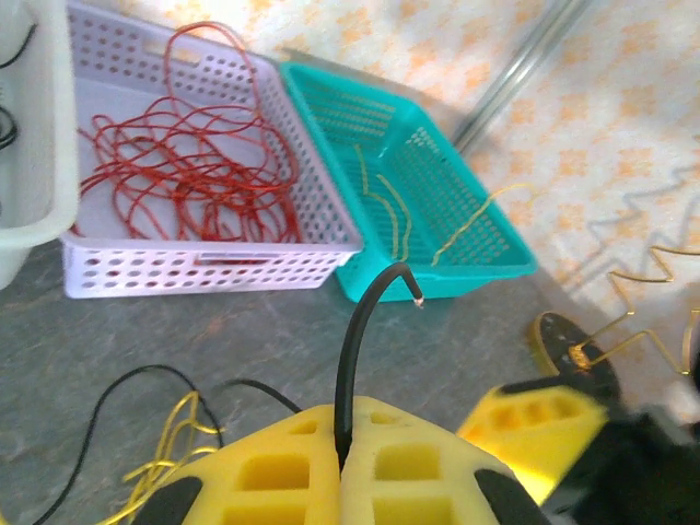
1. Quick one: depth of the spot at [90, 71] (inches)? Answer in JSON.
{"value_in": 19.4}
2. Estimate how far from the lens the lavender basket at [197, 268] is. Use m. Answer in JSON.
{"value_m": 0.352}
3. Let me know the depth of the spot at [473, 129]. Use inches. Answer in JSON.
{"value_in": 33.7}
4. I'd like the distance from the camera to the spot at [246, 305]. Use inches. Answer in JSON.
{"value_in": 16.2}
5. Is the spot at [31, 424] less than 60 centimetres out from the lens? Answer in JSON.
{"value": true}
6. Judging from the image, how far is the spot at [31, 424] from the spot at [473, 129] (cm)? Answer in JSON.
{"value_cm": 82.9}
